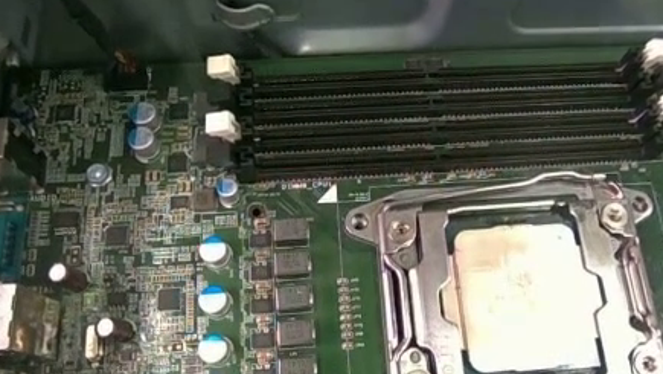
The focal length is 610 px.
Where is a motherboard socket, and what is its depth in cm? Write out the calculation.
Position in the image: (520, 304)
Opposite edges: (384, 319), (648, 288)
Span in the image = √((648 - 384)² + (319 - 288)²) = 266 px
True span ≈ 8.4 cm
Distance = focal length × true span / span in the image = 610 × 8.4 / 266 = 19.3 cm
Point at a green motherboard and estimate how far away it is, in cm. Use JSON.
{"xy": [168, 196], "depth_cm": 19.5}
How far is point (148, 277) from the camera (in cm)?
18.5
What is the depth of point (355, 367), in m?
0.180
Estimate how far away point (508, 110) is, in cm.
21.2
